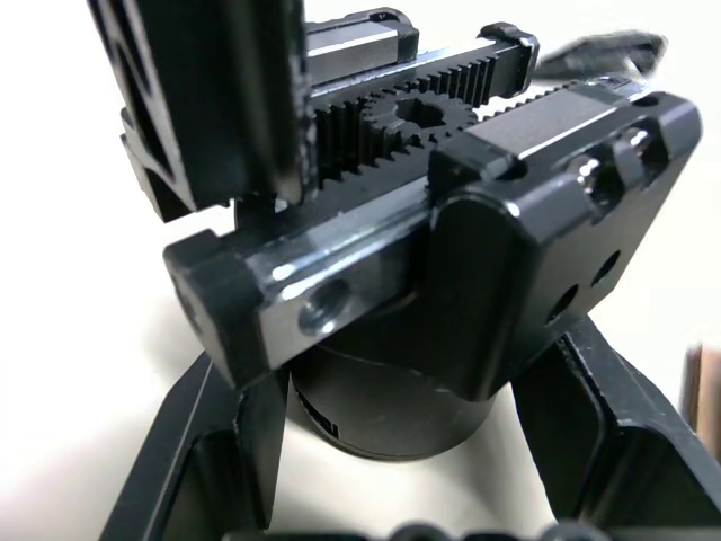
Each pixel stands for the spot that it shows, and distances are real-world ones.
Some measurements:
point [481, 442]–point [19, 325] distance: 5 inches
larger camera distance point [50, 322] or point [296, 522]: Point [50, 322]
viewer distance to point [19, 325]: 5 inches
point [481, 442] observed depth: 4 inches
point [586, 339] range from camera: 3 inches
distance between point [625, 510] and point [296, 522]: 2 inches
